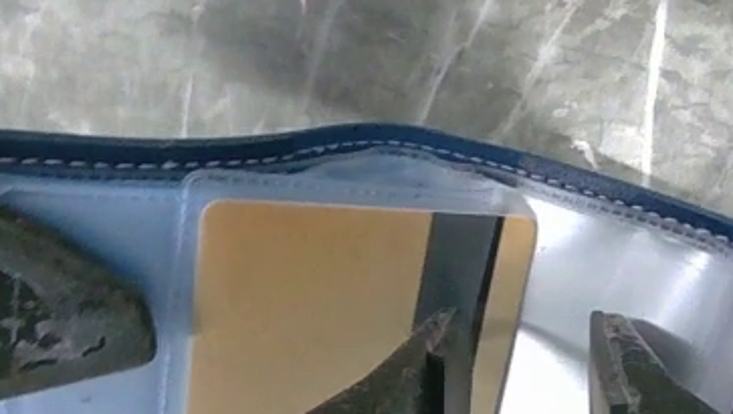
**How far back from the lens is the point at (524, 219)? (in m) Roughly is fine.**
0.15

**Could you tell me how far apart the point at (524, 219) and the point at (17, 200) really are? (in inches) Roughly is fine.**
3

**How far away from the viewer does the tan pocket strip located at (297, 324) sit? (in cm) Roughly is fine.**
15

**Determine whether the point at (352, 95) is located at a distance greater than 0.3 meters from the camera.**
no

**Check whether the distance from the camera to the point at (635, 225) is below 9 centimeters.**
no

